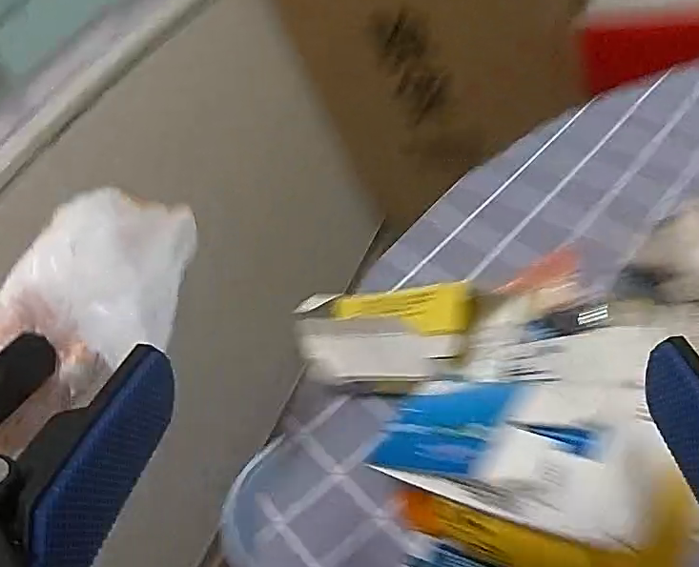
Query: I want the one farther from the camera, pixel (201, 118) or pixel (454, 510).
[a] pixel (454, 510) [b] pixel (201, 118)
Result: [b]
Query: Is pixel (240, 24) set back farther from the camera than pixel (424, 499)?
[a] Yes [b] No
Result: [a]
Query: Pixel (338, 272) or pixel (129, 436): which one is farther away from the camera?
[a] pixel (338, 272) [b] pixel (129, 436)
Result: [a]
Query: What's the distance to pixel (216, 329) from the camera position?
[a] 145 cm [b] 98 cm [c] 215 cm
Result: [b]
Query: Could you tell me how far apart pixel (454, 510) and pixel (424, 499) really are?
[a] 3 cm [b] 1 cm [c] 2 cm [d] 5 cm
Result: [d]
